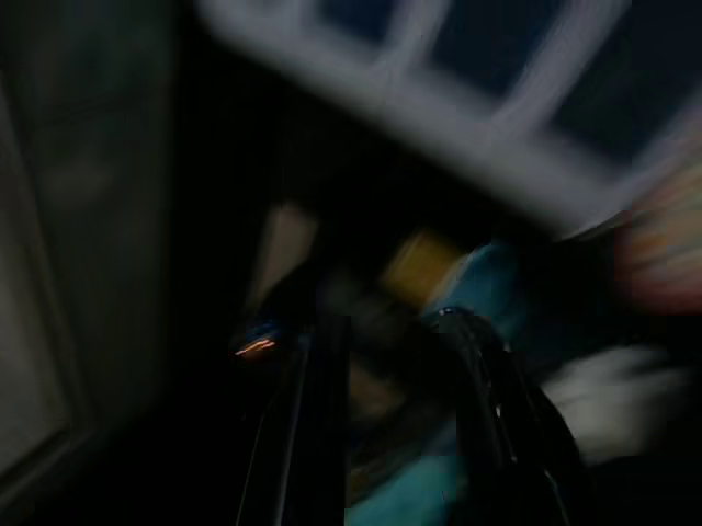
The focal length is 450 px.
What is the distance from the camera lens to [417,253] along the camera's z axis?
23.21 inches

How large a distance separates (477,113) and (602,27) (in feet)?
0.313

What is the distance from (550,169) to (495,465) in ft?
1.046

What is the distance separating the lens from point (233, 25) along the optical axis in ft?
1.398

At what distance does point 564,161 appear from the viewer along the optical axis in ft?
1.077

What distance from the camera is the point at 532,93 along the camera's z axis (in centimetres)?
30.3

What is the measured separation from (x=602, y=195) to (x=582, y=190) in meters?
0.015

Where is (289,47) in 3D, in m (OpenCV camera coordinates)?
(-0.061, -0.197, 0.404)

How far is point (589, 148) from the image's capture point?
310 millimetres

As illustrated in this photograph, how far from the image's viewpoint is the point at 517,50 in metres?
0.303

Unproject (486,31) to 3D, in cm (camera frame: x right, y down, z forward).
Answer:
(9.1, -16.1, 30.5)

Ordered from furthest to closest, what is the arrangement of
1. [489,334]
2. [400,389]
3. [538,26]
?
[400,389] > [538,26] > [489,334]

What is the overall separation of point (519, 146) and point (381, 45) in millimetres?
134

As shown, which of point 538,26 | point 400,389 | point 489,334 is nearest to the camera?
point 489,334

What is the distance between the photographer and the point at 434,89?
346mm

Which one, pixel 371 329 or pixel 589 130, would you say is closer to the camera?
pixel 589 130

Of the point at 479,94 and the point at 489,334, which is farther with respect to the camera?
the point at 479,94

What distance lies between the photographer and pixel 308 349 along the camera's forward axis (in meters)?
0.089

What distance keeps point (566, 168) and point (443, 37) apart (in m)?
0.133

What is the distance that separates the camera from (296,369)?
0.084m

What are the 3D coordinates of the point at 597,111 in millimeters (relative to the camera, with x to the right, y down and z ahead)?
(165, -103, 299)

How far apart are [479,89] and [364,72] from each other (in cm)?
10.2

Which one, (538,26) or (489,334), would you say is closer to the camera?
(489,334)
